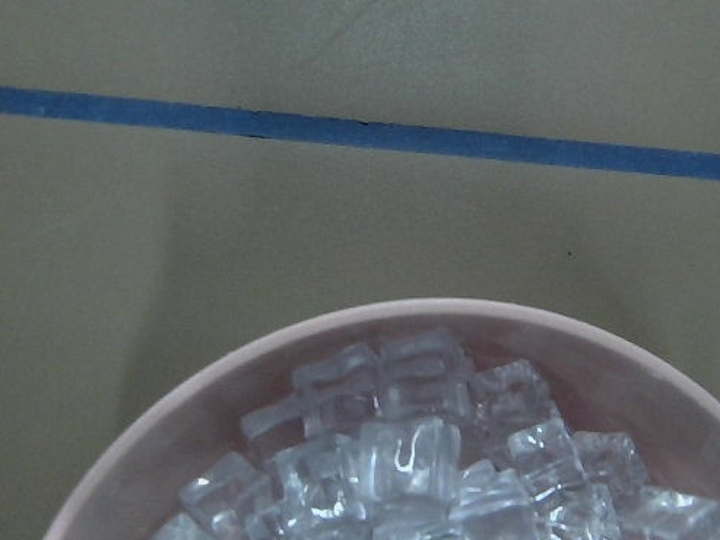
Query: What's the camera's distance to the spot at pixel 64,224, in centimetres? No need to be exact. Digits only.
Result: 26
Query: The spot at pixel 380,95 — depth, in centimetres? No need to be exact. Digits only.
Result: 26
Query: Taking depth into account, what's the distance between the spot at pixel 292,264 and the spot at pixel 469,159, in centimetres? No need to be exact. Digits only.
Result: 8
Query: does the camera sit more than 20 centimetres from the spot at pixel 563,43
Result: Yes
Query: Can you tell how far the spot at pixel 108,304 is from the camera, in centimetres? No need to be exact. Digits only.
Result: 25
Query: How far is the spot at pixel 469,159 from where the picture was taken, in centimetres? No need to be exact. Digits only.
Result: 26
